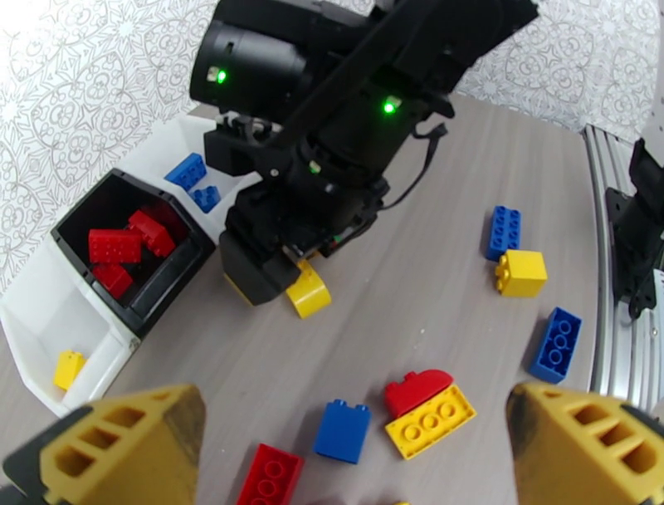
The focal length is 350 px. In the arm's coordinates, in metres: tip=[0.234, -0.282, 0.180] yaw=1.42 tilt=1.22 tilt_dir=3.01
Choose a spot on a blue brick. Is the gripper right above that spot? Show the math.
Blue brick: pixel (342, 432)
Going straight down, the gripper lands at: (361, 460)
Gap right in the image ≈ -0.013 m
Gap up in the image ≈ 0.020 m
Image right, in the arm's axes = (cos(yaw), sin(yaw)) = (cos(1.42), sin(1.42)) = (0.150, 0.989)
Image up, in the arm's axes = (-sin(yaw), cos(yaw)) = (-0.989, 0.150)
Move = gap right × image right + gap up × image up = -0.013 × (0.150, 0.989) + 0.020 × (-0.989, 0.150) = (-0.022, -0.010) m
New position = tip + move = (0.234, -0.282) + (-0.022, -0.010) = (0.212, -0.292) m
Distance to move = √((-0.022)² + (-0.010)²) = 0.024 m
Lined up (within 0.02 m)? 0.024 ≥ 0.02, so no
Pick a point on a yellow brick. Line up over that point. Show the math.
Yellow brick: pixel (522, 269)
Going straight down, the gripper lands at: (361, 460)
Gap right in the image ≈ 0.150 m
Gap up in the image ≈ 0.148 m
Image right, in the arm's axes = (cos(yaw), sin(yaw)) = (cos(1.42), sin(1.42)) = (0.150, 0.989)
Image up, in the arm's axes = (-sin(yaw), cos(yaw)) = (-0.989, 0.150)
Move = gap right × image right + gap up × image up = 0.150 × (0.150, 0.989) + 0.148 × (-0.989, 0.150) = (-0.124, 0.171) m
New position = tip + move = (0.234, -0.282) + (-0.124, 0.171) = (0.110, -0.111) m
Distance to move = √((-0.124)² + 0.171²) = 0.211 m
Lined up before moving (within 0.02 m)? 0.211 ≥ 0.02, so no
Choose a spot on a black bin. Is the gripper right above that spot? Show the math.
Black bin: pixel (119, 195)
Going straight down, the gripper lands at: (361, 460)
Gap right in the image ≈ -0.291 m
Gap up in the image ≈ 0.255 m
Image right, in the arm's axes = (cos(yaw), sin(yaw)) = (cos(1.42), sin(1.42)) = (0.150, 0.989)
Image up, in the arm's axes = (-sin(yaw), cos(yaw)) = (-0.989, 0.150)
Move = gap right × image right + gap up × image up = -0.291 × (0.150, 0.989) + 0.255 × (-0.989, 0.150) = (-0.296, -0.250) m
New position = tip + move = (0.234, -0.282) + (-0.296, -0.250) = (-0.062, -0.532) m
Distance to move = √((-0.296)² + (-0.250)²) = 0.387 m
Lined up (within 0.02 m)? 0.387 ≥ 0.02, so no
